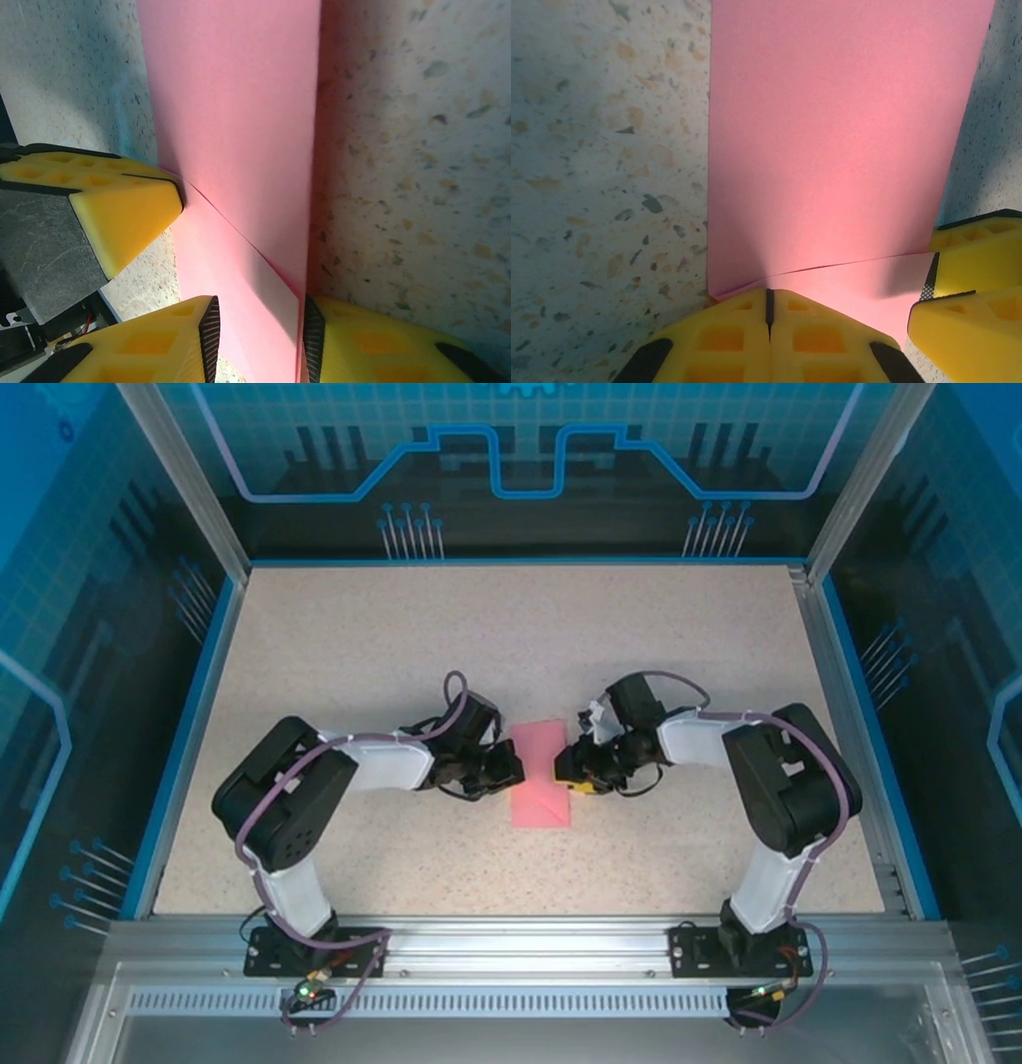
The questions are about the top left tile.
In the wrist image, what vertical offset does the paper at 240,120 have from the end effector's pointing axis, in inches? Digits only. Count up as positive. +2.1
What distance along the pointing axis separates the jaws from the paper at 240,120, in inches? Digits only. 0.8
